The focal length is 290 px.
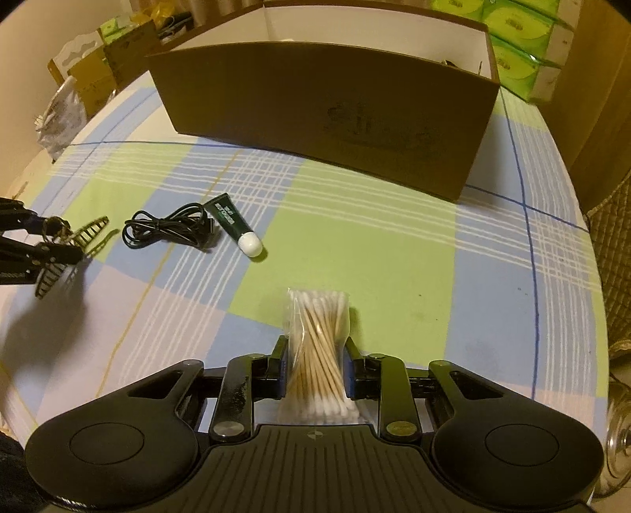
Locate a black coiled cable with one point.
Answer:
[169,228]

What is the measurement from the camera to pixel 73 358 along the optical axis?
0.600ft

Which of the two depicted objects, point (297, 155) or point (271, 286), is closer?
point (271, 286)

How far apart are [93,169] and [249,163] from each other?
0.255 meters

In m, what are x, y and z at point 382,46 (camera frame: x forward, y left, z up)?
(0.324, -0.097, 0.327)

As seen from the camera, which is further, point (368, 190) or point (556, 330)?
point (368, 190)

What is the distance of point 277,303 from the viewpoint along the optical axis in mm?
200

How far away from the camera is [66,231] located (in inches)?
8.25

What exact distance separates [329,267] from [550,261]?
19.7cm

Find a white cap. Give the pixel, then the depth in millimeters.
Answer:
(250, 244), 208 millimeters

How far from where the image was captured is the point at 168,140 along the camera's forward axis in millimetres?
319

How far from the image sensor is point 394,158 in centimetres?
22.5

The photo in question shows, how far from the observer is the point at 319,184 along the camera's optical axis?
0.832ft

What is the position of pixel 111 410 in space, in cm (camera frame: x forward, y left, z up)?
(5.3, 4.9, -3.3)

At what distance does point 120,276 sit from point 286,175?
0.583 feet

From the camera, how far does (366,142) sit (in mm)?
224

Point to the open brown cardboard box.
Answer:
(323,114)

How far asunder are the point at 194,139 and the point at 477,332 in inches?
13.90

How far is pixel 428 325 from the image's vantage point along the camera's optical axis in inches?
7.24

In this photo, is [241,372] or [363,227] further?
[363,227]
